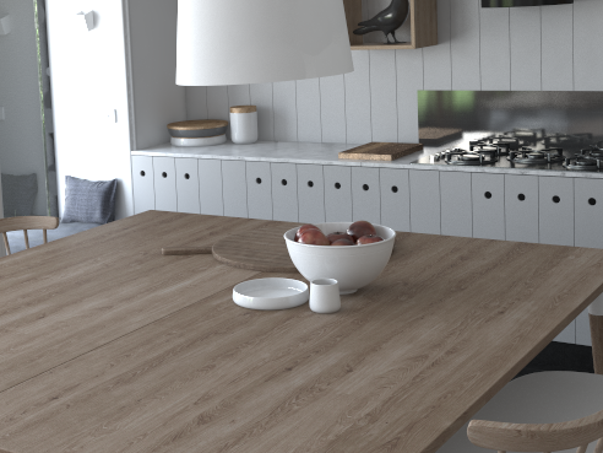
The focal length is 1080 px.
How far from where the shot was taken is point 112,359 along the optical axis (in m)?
2.62

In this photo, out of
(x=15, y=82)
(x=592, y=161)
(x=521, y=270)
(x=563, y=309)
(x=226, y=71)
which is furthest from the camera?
(x=15, y=82)

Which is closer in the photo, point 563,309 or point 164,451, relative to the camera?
point 164,451

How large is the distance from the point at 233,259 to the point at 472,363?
111 centimetres

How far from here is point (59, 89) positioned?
20.5 feet

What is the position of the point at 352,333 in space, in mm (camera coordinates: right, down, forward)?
(124, 263, 2782)

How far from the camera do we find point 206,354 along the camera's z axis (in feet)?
8.68

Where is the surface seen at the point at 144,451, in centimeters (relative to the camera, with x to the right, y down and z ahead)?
(-30, 43, 210)

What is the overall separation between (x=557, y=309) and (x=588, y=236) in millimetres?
2095

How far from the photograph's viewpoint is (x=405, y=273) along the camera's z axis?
10.9 feet

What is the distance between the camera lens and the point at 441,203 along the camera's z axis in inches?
206

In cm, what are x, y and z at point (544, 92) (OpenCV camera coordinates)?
(118, -66, 548)

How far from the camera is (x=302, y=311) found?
2.97m

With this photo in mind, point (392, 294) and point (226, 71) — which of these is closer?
point (226, 71)

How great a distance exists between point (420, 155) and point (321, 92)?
2.63 ft

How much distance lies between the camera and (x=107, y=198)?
20.1ft

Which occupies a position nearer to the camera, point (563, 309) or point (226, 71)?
point (226, 71)

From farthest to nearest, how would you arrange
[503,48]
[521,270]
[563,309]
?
[503,48]
[521,270]
[563,309]

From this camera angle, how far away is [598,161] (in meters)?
4.95

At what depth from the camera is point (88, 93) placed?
6160 mm

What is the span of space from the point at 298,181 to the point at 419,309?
2.69m

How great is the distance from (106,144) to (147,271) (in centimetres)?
289

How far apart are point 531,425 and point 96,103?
178 inches
